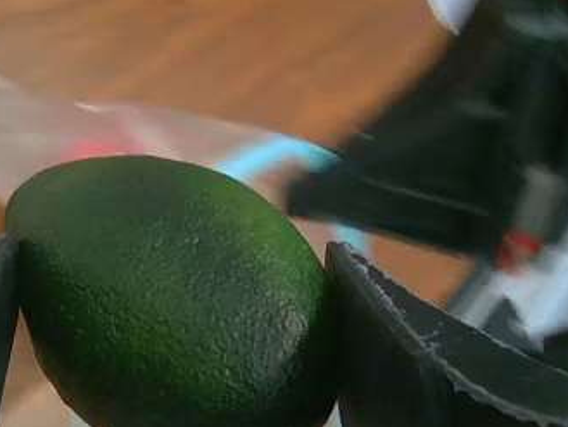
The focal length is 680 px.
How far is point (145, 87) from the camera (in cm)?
51.6
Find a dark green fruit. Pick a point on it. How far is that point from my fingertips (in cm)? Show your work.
Where the fingertips would meet: pixel (172, 250), depth ≈ 14.8 cm
Dark green fruit: pixel (176, 301), depth ≈ 11.6 cm
Forward = object depth − fingertip depth = 11.6 − 14.8 = -3.2 cm
Right of the fingertips ≈ 0.3 cm
Down from the fingertips ≈ 0.4 cm
Straight-line distance = √(forward² + right² + down²) = √((-3.2)² + 0.3² + 0.4²) = 3.2 cm
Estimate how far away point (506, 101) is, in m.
0.224
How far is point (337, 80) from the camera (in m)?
0.646
